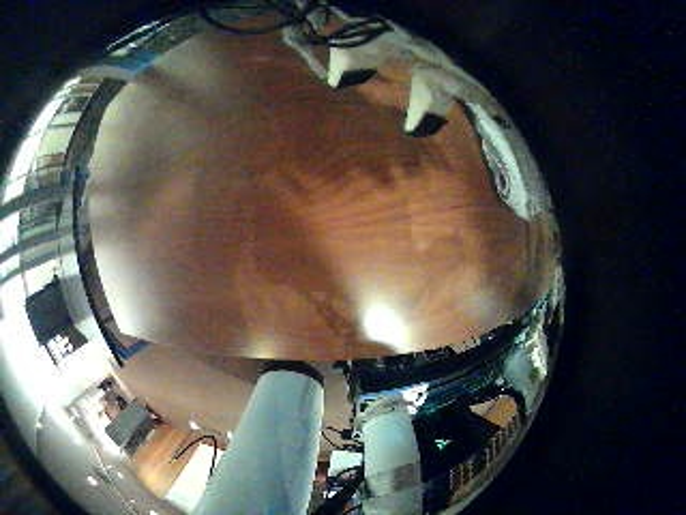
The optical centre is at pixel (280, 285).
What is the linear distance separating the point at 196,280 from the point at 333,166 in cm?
15.2

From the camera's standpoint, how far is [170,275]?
0.506 ft

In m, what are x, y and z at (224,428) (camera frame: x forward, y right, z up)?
(1.918, -0.867, -2.258)

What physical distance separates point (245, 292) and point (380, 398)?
0.883 feet

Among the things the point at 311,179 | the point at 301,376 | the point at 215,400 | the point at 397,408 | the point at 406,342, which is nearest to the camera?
the point at 311,179

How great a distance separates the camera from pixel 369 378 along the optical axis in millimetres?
236

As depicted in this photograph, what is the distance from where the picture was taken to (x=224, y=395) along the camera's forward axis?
4.921 ft

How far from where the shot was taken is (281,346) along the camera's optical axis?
0.487 feet

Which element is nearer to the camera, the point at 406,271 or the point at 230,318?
the point at 406,271

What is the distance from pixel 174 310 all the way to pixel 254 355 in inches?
4.23

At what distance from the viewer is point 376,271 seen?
0.11m

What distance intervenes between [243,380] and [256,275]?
4.926 ft

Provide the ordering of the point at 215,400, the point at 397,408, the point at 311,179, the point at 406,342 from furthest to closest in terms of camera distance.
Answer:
1. the point at 215,400
2. the point at 397,408
3. the point at 406,342
4. the point at 311,179

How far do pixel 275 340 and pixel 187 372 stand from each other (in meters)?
1.96

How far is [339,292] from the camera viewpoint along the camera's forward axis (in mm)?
119

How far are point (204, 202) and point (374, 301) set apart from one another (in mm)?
161

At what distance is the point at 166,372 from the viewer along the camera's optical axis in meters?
1.71

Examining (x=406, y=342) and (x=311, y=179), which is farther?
(x=406, y=342)

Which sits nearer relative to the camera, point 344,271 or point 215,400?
point 344,271

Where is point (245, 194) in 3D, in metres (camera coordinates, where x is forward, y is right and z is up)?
(0.111, -0.026, 0.070)

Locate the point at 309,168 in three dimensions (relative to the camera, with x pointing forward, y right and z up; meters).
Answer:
(0.095, 0.021, 0.082)

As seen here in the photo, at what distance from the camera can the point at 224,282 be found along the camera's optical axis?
14.0 centimetres

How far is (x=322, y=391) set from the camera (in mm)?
971
